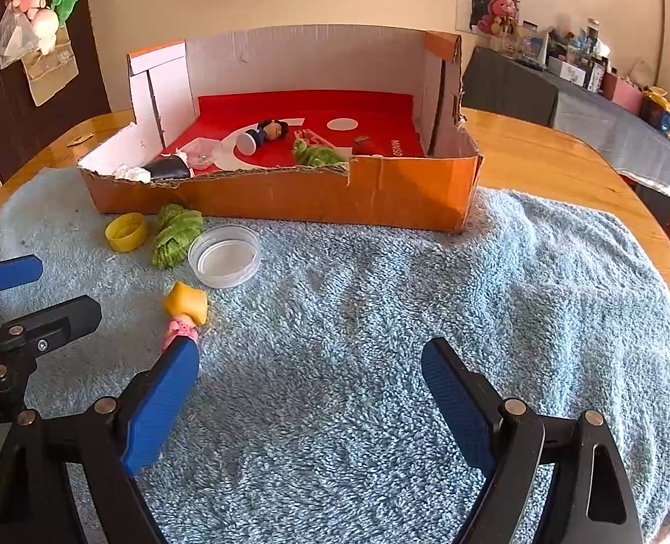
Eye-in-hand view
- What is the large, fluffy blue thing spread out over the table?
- It looks like a blue towel.
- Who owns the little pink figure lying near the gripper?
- The photo can't tell me who owns it.
- Could you estimate how far the open cardboard box near (x=413, y=196) is from the camera?
- Roughly 16.0 cm
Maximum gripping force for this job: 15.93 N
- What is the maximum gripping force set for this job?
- The maximum gripping force is set to 15.93 N.
- What's the length of the vector from the yellow-haired pink figurine near (x=185, y=313) to the spot at (x=556, y=394)?
- Roughly 17.6 cm
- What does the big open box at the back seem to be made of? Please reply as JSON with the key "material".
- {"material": "cardboard"}
- Report the depth value at the spot at (x=251, y=299).
- Roughly 15.2 cm
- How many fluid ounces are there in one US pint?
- 16 US fluid ounces
- Which one's nearer, the round wooden table near (x=565, y=160) or the yellow-haired pink figurine near (x=185, y=313)?
- The yellow-haired pink figurine
